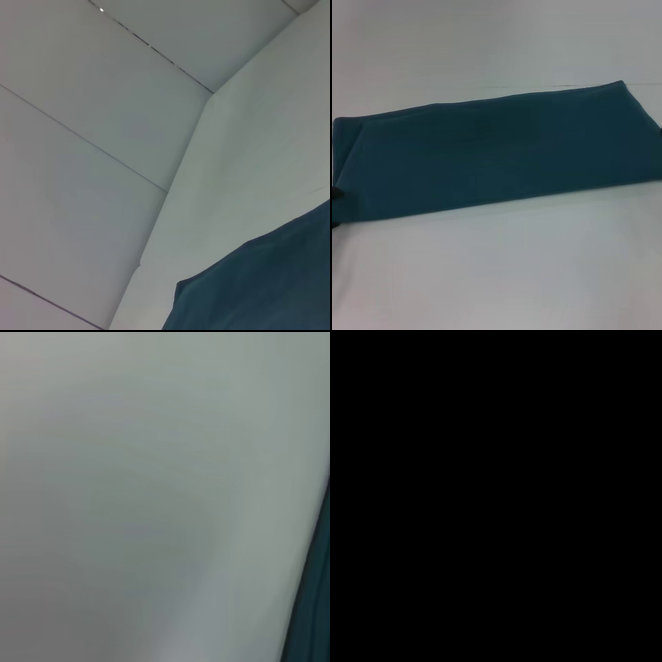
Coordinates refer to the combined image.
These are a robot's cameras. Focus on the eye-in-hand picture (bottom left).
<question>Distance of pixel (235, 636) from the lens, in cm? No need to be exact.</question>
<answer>Roughly 19 cm.</answer>
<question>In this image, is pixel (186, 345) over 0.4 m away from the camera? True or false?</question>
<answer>False.</answer>
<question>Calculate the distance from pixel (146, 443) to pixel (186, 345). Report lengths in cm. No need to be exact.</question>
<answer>The distance is about 3 cm.</answer>
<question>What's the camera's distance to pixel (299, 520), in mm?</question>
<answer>Around 237 mm.</answer>
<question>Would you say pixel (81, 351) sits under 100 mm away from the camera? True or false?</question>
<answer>False.</answer>
